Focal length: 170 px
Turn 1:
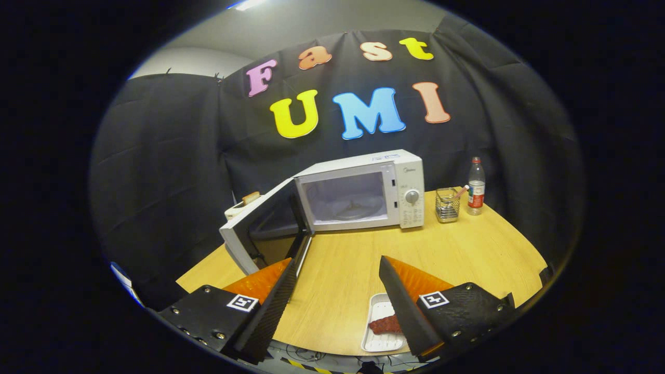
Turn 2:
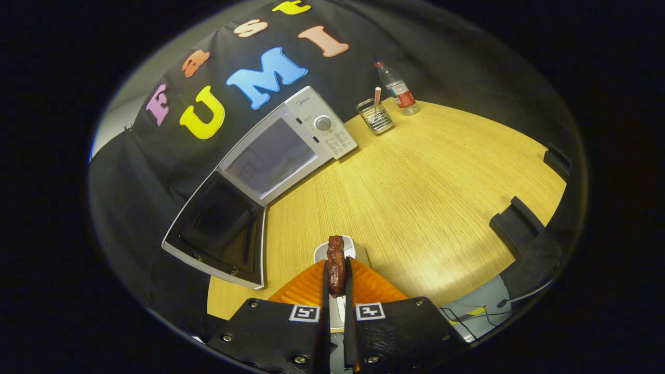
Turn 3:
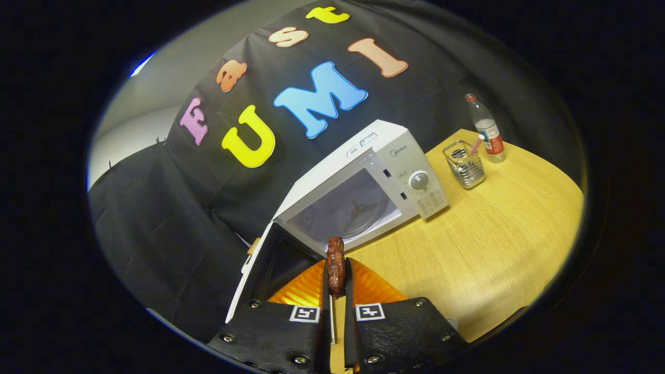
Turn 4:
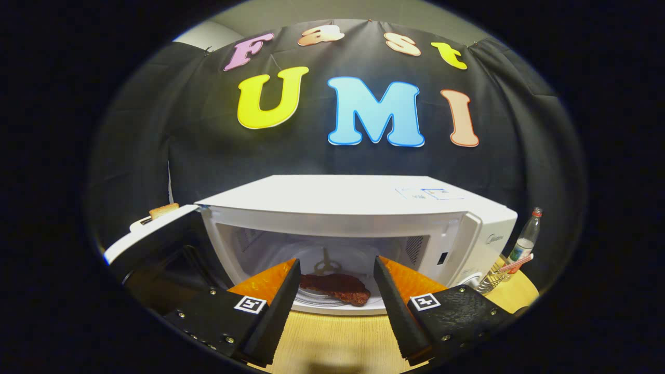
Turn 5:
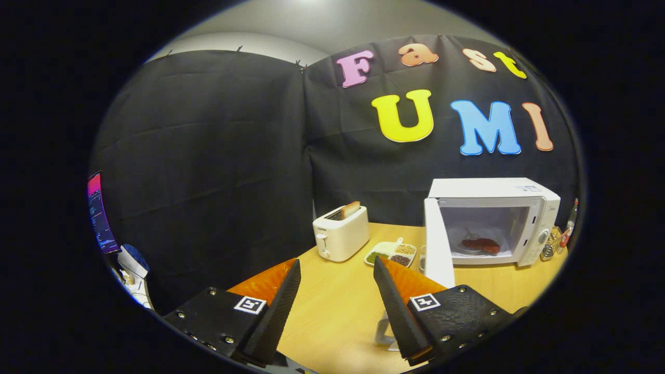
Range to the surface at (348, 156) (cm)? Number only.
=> 92.7
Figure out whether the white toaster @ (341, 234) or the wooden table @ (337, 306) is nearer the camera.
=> wooden table
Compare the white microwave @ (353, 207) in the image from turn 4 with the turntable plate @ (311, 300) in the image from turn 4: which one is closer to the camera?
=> white microwave
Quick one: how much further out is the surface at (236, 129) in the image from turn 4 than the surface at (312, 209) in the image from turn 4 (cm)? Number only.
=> 40.5
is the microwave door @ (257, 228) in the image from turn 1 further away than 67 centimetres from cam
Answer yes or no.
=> no
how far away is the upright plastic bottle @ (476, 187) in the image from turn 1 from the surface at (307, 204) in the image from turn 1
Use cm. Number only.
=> 56.7
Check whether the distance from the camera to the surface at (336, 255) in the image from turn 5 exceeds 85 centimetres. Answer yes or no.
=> no
